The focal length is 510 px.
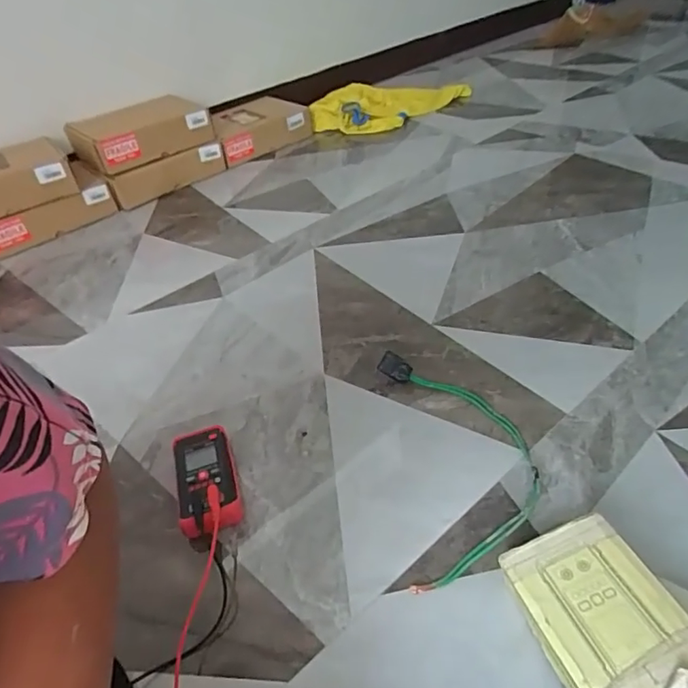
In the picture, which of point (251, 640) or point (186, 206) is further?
point (186, 206)

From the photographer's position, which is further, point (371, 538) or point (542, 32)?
point (542, 32)

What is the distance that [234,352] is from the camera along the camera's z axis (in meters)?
0.72

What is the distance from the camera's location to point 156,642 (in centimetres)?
44.1

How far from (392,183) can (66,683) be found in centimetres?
104.9

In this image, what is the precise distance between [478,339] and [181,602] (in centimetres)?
47.0

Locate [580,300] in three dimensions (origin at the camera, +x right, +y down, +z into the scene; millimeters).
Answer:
(341, -63, 739)

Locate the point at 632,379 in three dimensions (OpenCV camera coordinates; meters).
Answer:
(0.342, 0.042, 0.607)

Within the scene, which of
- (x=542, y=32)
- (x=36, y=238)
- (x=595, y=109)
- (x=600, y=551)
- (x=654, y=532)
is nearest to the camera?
(x=600, y=551)

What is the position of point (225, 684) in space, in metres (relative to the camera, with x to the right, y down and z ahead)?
(-0.095, 0.274, 0.411)

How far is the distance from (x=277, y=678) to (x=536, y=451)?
13.00 inches

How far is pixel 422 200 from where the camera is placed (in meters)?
1.06

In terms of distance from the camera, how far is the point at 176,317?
0.81 metres

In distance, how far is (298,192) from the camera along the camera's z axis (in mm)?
1172

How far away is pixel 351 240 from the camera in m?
0.95

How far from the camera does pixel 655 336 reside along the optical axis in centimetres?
66.1

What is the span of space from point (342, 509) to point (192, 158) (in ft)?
3.30

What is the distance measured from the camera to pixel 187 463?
1.819 feet

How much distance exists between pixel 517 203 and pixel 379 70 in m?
1.19

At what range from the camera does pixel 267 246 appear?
0.96m

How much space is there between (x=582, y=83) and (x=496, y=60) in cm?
49.0

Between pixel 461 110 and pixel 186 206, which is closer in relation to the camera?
pixel 186 206

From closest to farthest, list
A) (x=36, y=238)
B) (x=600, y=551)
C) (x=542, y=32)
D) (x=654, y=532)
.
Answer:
(x=600, y=551), (x=654, y=532), (x=36, y=238), (x=542, y=32)
